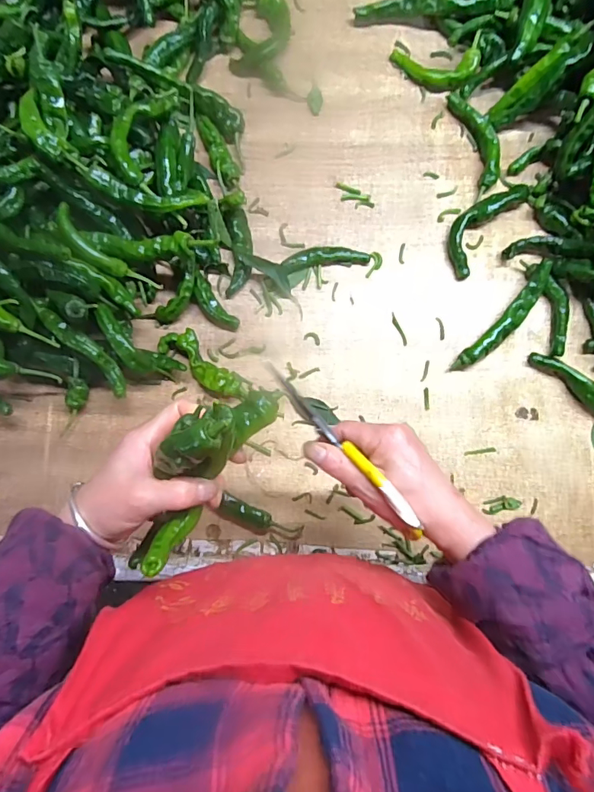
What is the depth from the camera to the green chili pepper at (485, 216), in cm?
53.4
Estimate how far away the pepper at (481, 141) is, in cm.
54.7
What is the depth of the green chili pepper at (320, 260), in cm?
53.7
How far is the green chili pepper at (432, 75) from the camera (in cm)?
55.6
